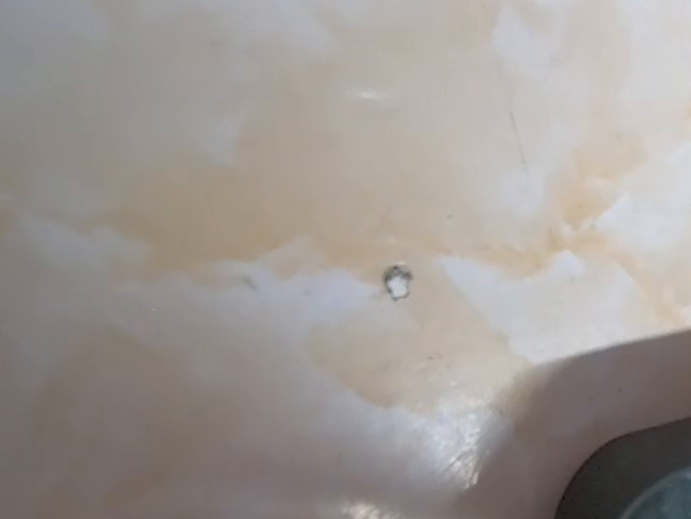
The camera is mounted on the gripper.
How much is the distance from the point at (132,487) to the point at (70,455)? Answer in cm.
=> 0.6 centimeters
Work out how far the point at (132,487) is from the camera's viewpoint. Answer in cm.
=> 8.2 centimeters
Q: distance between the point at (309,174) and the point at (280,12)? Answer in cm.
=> 1.5 centimeters
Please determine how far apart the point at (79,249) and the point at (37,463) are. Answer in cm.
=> 1.9 centimeters
